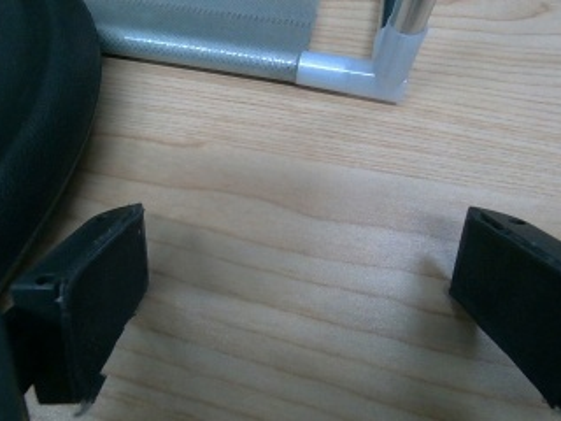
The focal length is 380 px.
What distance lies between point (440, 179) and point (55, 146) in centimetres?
11.1

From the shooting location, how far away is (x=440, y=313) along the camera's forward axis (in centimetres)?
10.3

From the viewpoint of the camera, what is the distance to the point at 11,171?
87mm

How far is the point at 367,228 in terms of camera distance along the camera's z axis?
11.3cm

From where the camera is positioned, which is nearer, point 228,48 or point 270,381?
point 270,381

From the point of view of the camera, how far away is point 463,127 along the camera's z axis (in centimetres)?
13.2

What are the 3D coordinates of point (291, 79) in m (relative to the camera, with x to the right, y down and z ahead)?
(0.004, -0.046, 0.134)

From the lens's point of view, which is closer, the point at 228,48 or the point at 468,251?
the point at 468,251

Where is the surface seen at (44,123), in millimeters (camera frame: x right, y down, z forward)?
(-61, -22, 95)

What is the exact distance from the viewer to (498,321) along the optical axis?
0.256ft

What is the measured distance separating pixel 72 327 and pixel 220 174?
6.8cm

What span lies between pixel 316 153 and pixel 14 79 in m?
0.091

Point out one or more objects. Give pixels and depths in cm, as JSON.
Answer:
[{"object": "chrome corner post", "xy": [400, 44], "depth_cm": 11.4}]

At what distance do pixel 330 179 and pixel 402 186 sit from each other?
0.88 inches

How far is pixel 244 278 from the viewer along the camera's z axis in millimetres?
104

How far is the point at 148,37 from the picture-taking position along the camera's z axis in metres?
0.134

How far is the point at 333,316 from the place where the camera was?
10.1 cm

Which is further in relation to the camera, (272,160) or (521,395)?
(272,160)
